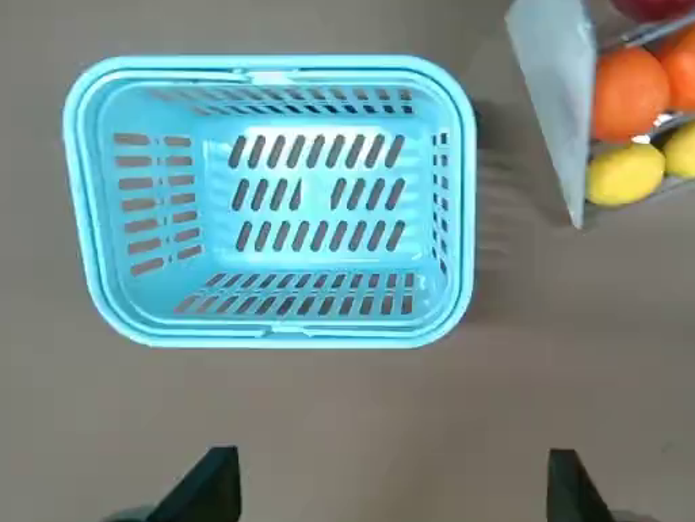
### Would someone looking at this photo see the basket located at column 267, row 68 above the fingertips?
yes

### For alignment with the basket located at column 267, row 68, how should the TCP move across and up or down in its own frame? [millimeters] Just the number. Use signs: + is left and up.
(+116, +185)

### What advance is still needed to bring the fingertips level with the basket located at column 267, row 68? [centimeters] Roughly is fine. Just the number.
27

